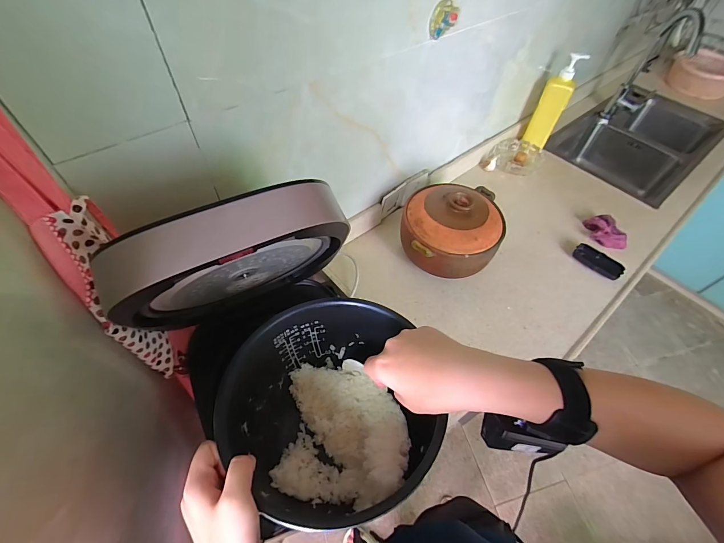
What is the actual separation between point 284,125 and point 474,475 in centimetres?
134.3

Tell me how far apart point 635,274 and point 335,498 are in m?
0.866

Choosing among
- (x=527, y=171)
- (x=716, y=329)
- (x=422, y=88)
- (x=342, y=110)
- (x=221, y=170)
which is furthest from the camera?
(x=716, y=329)

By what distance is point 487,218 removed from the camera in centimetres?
70.3

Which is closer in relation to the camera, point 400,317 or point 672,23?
point 400,317

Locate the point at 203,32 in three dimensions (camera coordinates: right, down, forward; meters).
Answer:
(-0.177, -0.267, 0.376)

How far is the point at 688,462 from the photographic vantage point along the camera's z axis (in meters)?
0.246

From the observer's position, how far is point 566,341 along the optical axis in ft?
2.302

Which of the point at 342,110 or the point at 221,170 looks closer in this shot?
the point at 221,170

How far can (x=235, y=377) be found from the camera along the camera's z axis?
0.367 m

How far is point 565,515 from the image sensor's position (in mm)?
1212

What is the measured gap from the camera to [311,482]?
40.3 cm

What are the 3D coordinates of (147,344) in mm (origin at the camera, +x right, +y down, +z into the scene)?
(-274, 93, 430)

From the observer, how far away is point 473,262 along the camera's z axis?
684 mm

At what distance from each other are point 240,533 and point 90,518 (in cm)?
31.8

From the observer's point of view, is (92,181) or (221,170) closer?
(92,181)

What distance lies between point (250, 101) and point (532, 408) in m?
0.489

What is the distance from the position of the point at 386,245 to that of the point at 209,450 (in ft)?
2.017

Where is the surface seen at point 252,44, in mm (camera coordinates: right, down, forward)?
(-136, -283, 418)

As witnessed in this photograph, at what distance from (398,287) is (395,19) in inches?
19.55

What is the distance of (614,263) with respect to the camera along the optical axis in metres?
0.802

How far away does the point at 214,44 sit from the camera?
391mm

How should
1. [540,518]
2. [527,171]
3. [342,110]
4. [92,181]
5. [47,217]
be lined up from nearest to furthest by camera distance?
[47,217] < [92,181] < [342,110] < [527,171] < [540,518]
